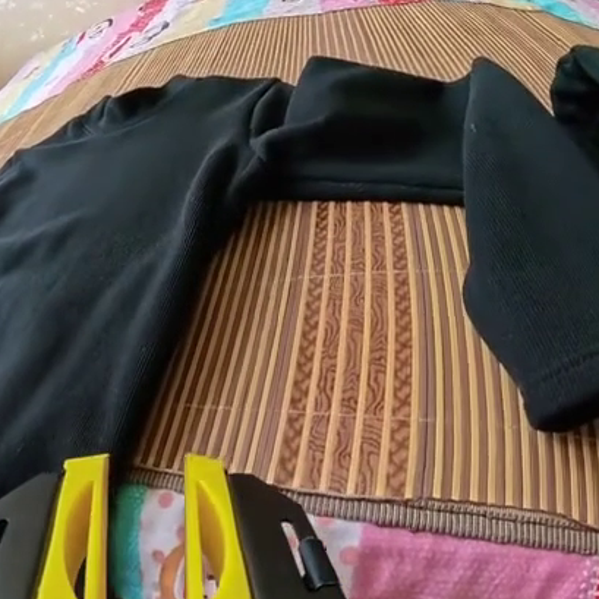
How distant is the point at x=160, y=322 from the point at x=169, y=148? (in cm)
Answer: 22.7cm
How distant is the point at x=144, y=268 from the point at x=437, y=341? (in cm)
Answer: 18.8cm
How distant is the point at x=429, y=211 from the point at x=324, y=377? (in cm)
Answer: 14.1cm
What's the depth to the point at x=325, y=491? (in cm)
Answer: 17.1cm
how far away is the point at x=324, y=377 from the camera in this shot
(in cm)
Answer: 21.1cm
